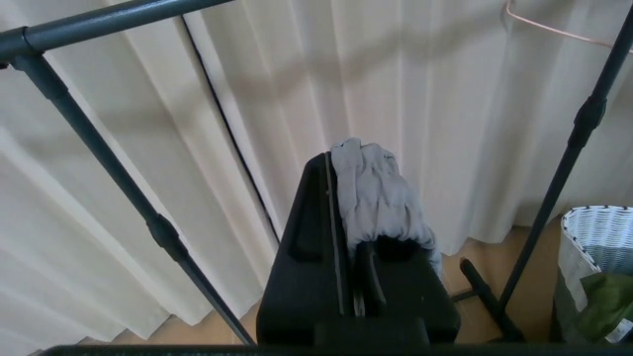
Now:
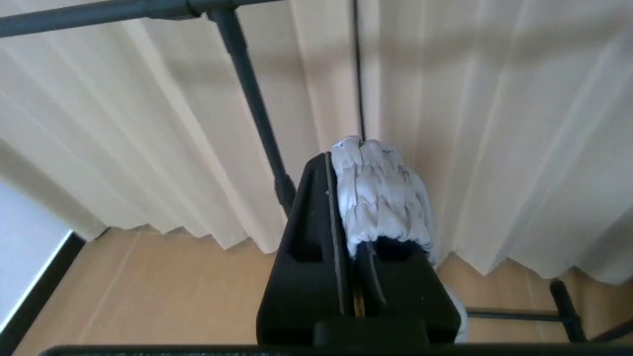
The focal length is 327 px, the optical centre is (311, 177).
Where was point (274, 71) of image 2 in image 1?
[142, 127]
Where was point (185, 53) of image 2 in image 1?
[38, 127]
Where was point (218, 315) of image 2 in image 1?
out of view
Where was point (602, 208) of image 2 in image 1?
[466, 184]
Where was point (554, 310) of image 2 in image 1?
[468, 286]
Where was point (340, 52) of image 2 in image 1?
[200, 96]
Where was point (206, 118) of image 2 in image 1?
[80, 190]
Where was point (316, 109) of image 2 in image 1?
[198, 156]
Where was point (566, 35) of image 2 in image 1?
[379, 50]
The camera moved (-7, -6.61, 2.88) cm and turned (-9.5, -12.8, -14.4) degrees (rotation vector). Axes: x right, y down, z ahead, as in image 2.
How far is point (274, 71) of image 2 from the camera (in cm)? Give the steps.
Match in image 1: (142, 127)
Lens distortion: small
Without the rotation = (142, 127) rotated by (9.5, 12.8, 14.4) degrees = (243, 45)
Parallax in x = 243 - 274 = -31 px
Pixels from centre = 243 - 311 = -68 px
Depth = (focal length · move right - pixels from centre · move ahead) / parallax = (327 · (-7) - (-68) · 2.88) / (-31) = (-2289 - (-195.84)) / (-31) = -2093.16 / (-31) = 67.5 cm
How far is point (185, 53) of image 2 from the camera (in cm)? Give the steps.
Match in image 1: (38, 127)
Lens distortion: small
Without the rotation = (38, 127) rotated by (9.5, 12.8, 14.4) degrees = (158, 28)
Parallax in x = 158 - 185 = -27 px
Pixels from centre = 158 - 311 = -153 px
Depth = (focal length · move right - pixels from centre · move ahead) / parallax = (327 · (-7) - (-153) · 2.88) / (-27) = (-2289 - (-440.64)) / (-27) = -1848.36 / (-27) = 68.5 cm
